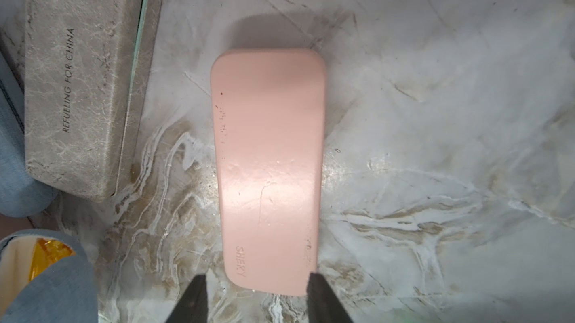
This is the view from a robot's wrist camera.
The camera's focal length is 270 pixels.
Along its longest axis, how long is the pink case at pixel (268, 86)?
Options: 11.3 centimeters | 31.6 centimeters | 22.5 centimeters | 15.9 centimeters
15.9 centimeters
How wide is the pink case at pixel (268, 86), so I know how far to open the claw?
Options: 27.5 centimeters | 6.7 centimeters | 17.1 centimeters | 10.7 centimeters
6.7 centimeters
